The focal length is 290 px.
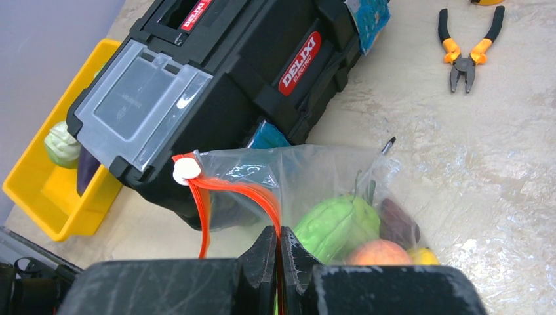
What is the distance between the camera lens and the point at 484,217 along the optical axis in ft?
1.037

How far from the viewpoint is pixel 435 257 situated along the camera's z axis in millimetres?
312

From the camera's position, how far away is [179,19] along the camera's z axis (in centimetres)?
31.6

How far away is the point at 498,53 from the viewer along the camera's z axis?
37.2 cm

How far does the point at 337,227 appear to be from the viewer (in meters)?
0.269

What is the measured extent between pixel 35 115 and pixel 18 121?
0.035 meters

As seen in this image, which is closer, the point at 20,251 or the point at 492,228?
the point at 492,228

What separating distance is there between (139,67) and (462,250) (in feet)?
1.306

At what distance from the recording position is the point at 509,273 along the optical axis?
29.2 cm

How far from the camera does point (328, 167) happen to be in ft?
1.217

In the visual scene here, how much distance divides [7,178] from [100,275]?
2.471 feet

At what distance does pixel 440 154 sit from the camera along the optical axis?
35.5 centimetres

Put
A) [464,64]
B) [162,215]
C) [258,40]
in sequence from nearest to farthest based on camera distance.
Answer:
1. [258,40]
2. [464,64]
3. [162,215]

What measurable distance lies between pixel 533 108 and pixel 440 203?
0.520 feet

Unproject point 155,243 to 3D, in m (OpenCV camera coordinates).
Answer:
(-0.210, 0.135, 0.463)

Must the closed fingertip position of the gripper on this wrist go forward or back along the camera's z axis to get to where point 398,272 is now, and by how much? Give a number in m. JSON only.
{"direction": "back", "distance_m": 0.113}

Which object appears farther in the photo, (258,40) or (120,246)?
(120,246)

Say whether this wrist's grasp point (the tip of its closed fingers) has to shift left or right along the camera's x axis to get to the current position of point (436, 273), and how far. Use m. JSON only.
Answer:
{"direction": "right", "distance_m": 0.021}

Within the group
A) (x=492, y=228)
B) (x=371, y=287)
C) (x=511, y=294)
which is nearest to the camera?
(x=371, y=287)

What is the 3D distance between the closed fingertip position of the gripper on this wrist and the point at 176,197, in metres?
0.142

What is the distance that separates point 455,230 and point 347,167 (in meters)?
0.143

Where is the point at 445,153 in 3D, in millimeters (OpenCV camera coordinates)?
(203, -9, 353)

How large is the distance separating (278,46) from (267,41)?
0.050 feet

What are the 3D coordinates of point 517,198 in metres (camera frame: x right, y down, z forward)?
(0.260, 0.041, 0.311)

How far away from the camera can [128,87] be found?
0.931 ft

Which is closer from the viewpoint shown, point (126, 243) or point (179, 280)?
point (179, 280)

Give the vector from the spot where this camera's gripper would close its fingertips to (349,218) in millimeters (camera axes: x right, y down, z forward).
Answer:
(67, 20, 132)
